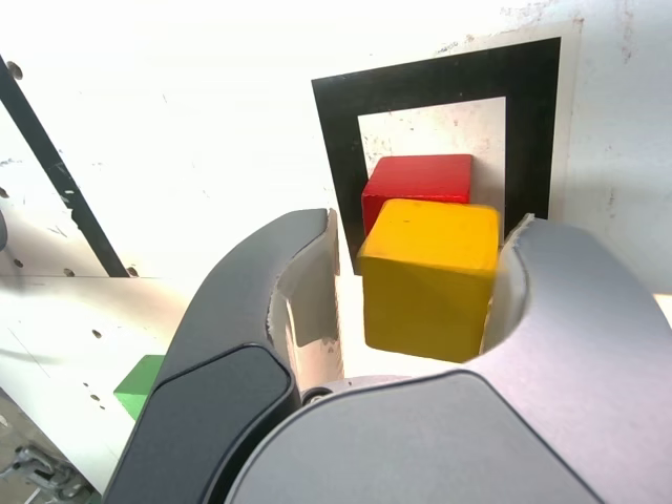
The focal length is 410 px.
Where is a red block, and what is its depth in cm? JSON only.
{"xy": [406, 177], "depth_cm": 16.7}
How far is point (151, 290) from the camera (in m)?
0.294
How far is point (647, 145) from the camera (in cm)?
15.5
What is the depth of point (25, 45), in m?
0.211
